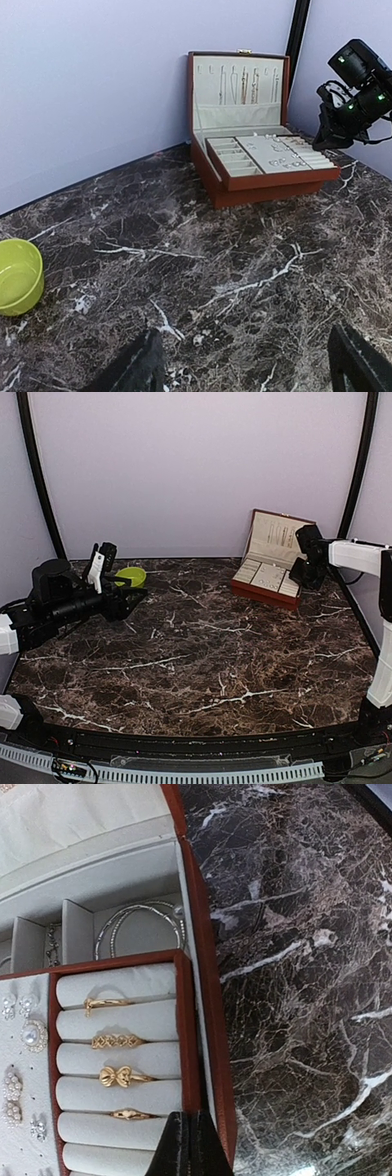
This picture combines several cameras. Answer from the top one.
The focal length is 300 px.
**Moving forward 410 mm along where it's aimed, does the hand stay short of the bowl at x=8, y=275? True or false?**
False.

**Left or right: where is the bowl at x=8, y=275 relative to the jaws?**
left

